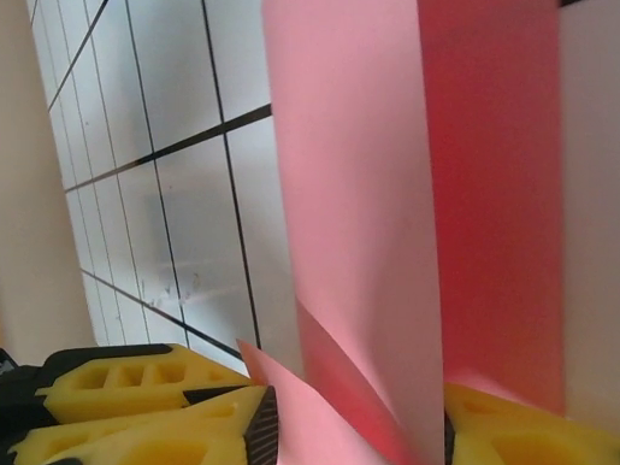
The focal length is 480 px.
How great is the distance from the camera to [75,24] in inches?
15.09

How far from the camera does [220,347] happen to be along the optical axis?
241 millimetres

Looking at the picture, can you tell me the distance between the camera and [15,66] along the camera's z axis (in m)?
0.615

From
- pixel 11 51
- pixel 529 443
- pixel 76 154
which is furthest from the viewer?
pixel 11 51

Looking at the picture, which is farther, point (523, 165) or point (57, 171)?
point (57, 171)

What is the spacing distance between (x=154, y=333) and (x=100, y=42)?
0.676ft

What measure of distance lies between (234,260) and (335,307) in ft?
0.267

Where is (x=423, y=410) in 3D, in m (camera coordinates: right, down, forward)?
(0.020, 0.032, 0.084)

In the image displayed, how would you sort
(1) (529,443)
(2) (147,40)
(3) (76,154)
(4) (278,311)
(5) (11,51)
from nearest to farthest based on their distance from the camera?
1. (1) (529,443)
2. (4) (278,311)
3. (2) (147,40)
4. (3) (76,154)
5. (5) (11,51)

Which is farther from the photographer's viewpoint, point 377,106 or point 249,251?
point 249,251

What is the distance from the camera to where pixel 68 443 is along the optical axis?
0.408 ft

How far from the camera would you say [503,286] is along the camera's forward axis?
9.3 centimetres

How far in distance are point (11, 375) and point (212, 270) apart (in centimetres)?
9.4

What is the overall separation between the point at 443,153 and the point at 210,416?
6.8 centimetres

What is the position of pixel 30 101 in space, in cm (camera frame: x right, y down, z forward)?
(-35.5, -16.7, 62.3)

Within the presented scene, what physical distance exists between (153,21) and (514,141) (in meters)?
0.205

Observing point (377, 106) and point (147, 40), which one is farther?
point (147, 40)

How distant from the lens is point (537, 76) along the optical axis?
0.080 meters

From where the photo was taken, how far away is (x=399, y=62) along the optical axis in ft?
0.312

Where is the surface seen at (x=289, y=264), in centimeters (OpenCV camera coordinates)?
(-0.7, 1.1, 16.5)

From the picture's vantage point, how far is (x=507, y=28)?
83 millimetres

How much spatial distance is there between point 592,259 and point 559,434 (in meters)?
0.030

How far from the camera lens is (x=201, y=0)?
7.32 inches
